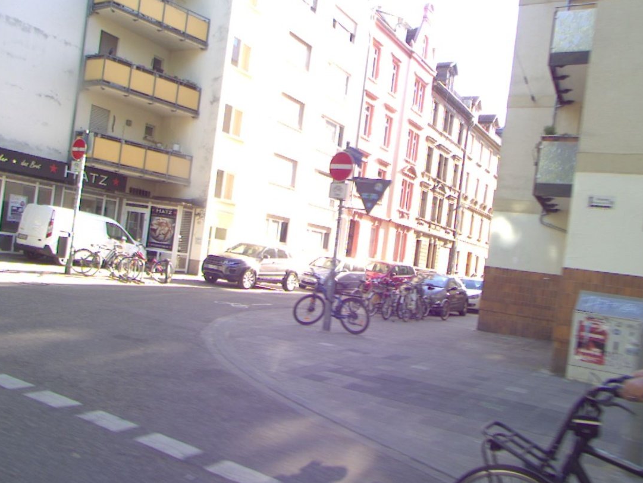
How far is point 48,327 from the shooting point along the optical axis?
826cm

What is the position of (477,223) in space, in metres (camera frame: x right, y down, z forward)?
(14.73, -1.58, 55.32)

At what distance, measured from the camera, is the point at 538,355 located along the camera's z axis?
458 inches

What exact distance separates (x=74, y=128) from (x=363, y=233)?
18452 millimetres

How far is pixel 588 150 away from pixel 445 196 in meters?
38.2

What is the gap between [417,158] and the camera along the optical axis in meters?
41.3

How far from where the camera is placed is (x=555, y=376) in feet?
30.0

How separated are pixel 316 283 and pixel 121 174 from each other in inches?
352

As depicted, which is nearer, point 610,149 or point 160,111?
point 610,149

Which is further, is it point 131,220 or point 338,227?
point 338,227

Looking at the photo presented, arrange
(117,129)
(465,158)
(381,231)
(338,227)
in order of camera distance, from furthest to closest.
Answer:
(465,158)
(381,231)
(338,227)
(117,129)

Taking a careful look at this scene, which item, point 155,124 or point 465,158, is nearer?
point 155,124

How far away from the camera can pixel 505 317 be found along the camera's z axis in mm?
15807

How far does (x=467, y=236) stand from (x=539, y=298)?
38.5 meters

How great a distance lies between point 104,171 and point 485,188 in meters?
41.4

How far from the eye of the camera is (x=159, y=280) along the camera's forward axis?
707 inches

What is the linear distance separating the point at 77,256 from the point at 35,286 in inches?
251

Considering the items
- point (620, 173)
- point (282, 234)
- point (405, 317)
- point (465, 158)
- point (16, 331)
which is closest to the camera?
point (16, 331)

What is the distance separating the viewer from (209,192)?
932 inches

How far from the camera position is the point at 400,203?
40.0 metres

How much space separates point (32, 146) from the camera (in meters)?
20.4

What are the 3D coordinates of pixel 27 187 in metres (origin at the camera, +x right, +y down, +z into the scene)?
(-12.17, -2.16, 24.57)

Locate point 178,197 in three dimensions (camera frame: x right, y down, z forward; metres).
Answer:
(-5.94, -1.75, 24.51)
